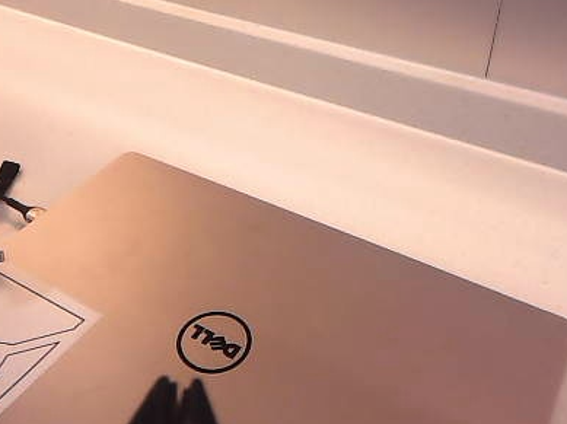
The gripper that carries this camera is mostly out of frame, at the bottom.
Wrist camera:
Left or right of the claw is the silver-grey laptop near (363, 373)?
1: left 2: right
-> 2
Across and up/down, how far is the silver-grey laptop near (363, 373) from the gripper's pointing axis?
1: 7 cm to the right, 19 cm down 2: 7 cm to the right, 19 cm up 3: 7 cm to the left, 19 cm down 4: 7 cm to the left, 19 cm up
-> 1
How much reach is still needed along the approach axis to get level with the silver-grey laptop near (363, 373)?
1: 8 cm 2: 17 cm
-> 2
